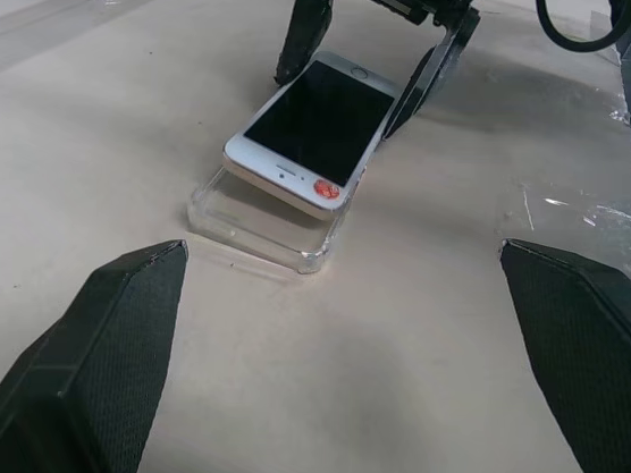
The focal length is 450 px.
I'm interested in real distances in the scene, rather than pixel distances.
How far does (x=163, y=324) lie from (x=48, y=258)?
0.095 metres

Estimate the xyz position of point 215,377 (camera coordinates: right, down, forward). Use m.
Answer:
(-0.030, 0.043, 0.135)

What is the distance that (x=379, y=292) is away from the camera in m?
0.170

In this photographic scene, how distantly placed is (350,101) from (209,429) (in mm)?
172

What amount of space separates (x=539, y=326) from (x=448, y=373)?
0.067m

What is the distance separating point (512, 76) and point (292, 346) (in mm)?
274

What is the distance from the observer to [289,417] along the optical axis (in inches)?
5.13

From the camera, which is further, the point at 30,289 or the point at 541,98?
the point at 541,98

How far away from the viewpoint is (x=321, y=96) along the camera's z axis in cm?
23.0

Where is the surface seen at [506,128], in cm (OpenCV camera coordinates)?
(11.4, -6.5, 26.8)

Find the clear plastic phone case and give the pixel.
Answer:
(263, 219)

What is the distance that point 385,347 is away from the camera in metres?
0.152

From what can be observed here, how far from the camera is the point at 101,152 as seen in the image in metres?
0.200

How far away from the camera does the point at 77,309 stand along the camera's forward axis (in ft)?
0.215

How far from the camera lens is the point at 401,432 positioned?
0.131m

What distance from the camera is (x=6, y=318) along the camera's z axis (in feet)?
0.450

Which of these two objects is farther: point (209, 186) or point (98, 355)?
point (209, 186)

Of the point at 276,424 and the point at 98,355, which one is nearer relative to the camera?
the point at 98,355
